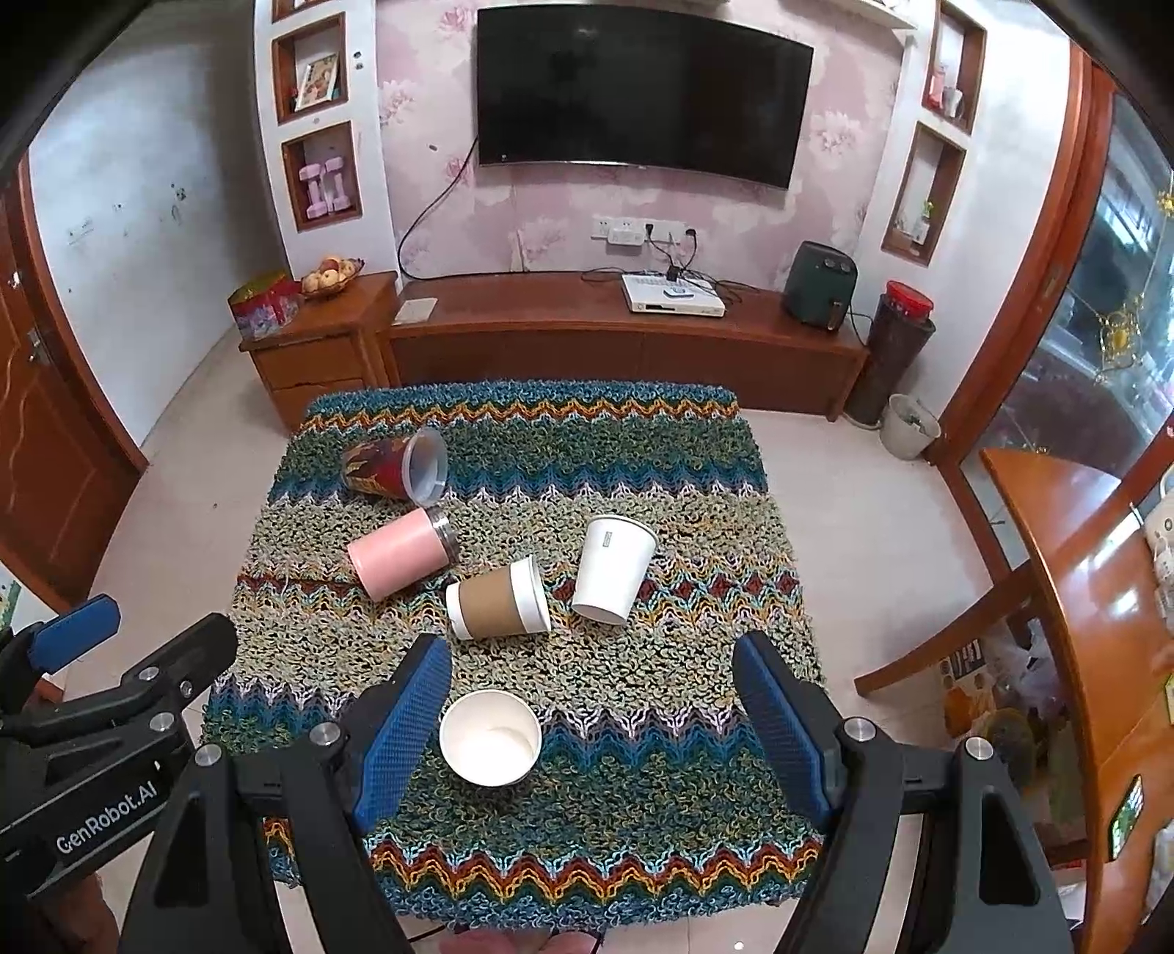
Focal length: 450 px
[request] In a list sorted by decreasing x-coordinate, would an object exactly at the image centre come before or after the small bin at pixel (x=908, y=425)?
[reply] after
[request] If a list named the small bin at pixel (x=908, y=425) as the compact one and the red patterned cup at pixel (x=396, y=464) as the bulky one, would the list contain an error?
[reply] yes
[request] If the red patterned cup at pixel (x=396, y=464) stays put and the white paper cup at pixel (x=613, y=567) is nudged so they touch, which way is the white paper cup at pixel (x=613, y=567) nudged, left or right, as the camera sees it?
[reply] left
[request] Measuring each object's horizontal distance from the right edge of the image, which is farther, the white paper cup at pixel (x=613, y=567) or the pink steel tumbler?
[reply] the pink steel tumbler
